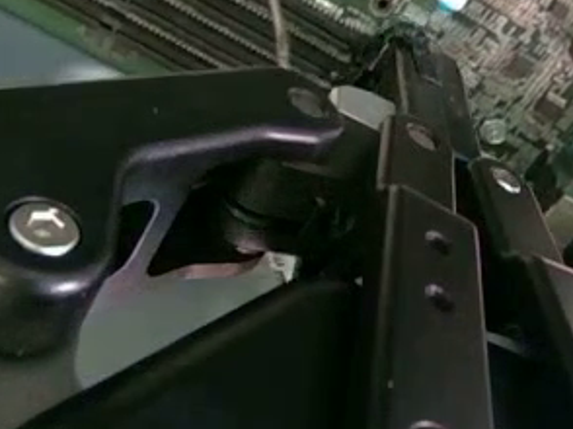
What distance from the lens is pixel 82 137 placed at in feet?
0.291

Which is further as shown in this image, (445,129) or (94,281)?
(445,129)

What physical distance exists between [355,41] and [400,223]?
13.0 cm

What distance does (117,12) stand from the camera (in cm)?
21.5

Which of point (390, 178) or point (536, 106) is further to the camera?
point (536, 106)

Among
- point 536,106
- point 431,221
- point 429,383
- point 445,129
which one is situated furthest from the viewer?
point 536,106

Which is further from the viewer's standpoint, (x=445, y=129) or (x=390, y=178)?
(x=445, y=129)

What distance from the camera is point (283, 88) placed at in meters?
0.115

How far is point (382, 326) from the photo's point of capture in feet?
0.257

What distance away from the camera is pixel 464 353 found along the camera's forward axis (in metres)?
0.079

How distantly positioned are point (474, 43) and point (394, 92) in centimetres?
7.8

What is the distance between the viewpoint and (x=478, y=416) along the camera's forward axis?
72 mm

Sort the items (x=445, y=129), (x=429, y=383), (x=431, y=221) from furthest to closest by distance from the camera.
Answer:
(x=445, y=129) > (x=431, y=221) > (x=429, y=383)

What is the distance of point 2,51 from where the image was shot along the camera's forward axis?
21.2cm

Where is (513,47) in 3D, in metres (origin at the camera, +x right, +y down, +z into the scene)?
(0.065, -0.047, 0.212)

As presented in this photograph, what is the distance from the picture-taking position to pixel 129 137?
0.302 feet

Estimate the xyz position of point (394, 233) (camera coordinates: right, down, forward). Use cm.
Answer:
(1.3, 0.2, 9.3)

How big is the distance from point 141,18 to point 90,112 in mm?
131

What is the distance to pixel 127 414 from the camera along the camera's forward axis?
0.222 feet

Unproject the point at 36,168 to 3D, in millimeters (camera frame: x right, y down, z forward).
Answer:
(-26, -5, 82)

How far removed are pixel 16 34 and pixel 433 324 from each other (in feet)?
0.571

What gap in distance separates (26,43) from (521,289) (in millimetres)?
165

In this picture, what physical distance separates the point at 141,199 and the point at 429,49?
90mm
